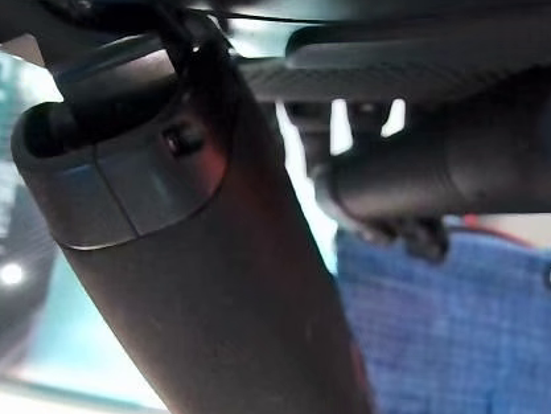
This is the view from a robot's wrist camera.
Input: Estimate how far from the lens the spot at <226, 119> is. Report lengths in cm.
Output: About 5.9 cm.
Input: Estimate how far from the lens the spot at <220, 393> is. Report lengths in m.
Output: Somewhere near 0.069 m.
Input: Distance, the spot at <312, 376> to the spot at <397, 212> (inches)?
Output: ~2.8 in
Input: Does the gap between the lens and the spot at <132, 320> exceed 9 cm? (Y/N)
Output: N
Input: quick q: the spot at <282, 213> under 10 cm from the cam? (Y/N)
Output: Y
